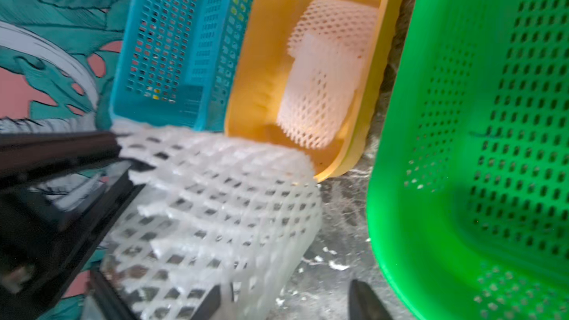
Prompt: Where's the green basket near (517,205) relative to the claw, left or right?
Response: right

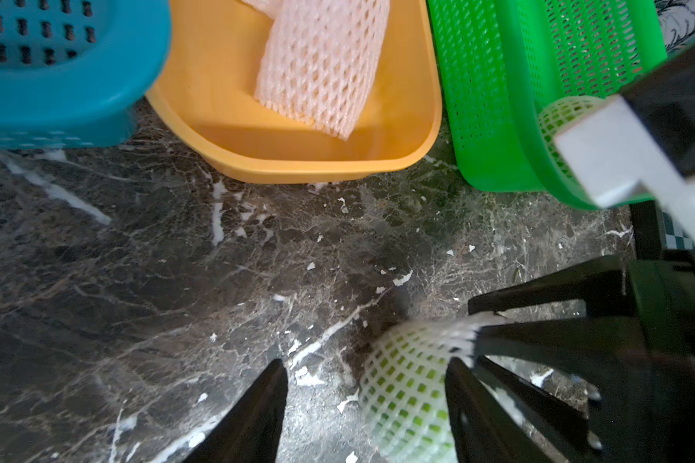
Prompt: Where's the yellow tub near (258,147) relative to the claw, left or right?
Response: left

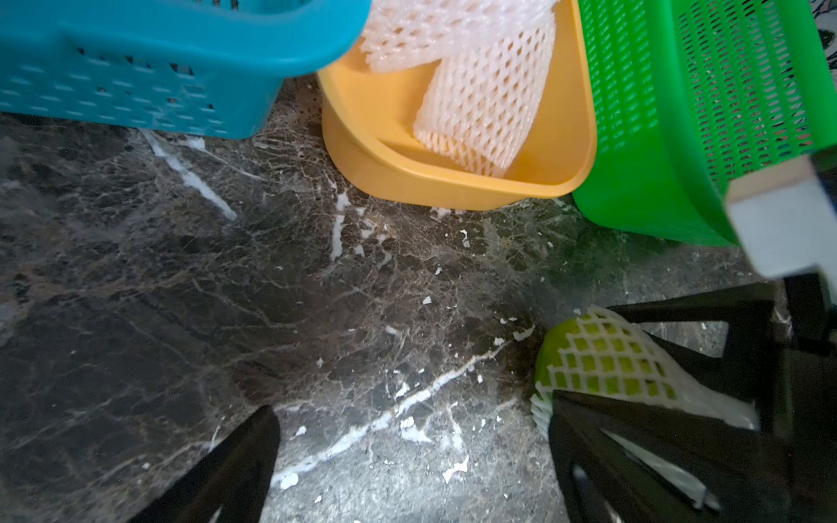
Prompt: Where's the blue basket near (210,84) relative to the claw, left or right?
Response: left

